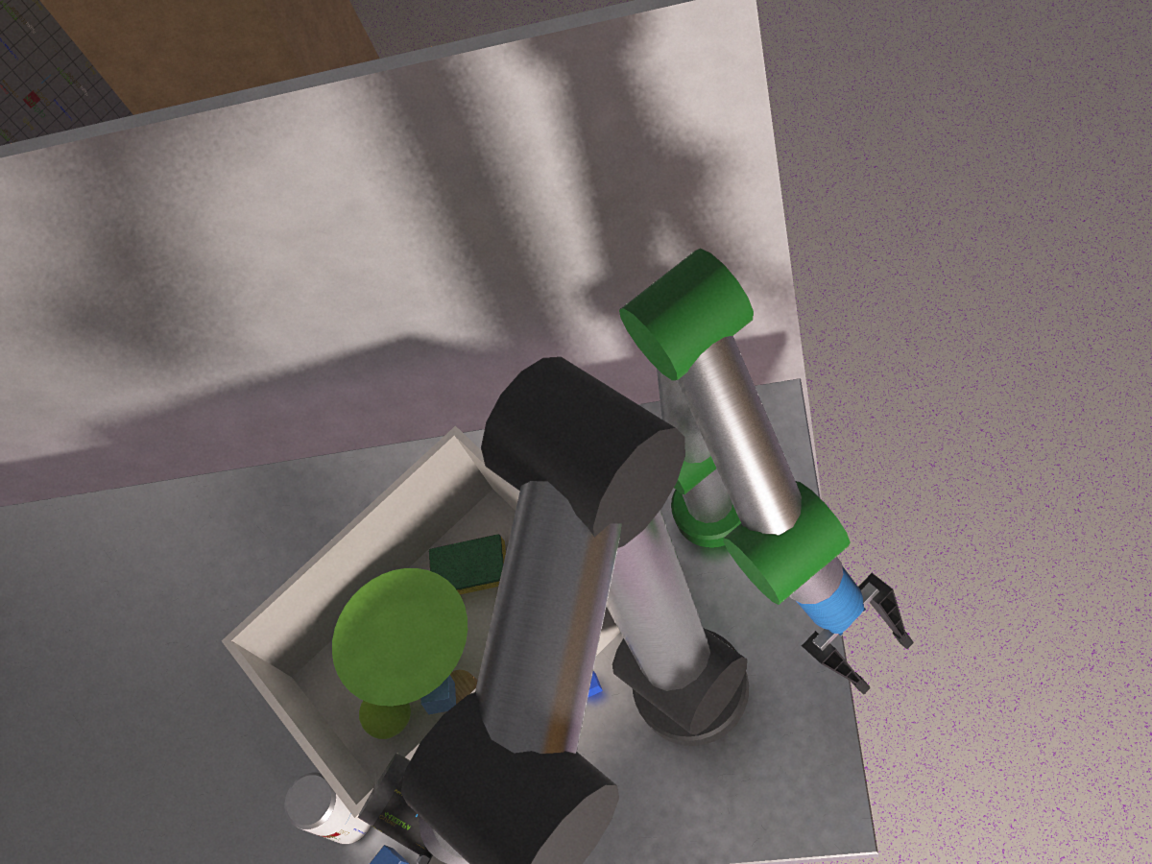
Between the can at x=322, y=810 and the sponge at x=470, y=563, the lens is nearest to the can.
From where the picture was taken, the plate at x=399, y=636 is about 4.8 ft away.
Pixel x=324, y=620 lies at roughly 5.0 ft from the camera.
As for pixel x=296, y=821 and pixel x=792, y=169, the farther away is pixel x=792, y=169.
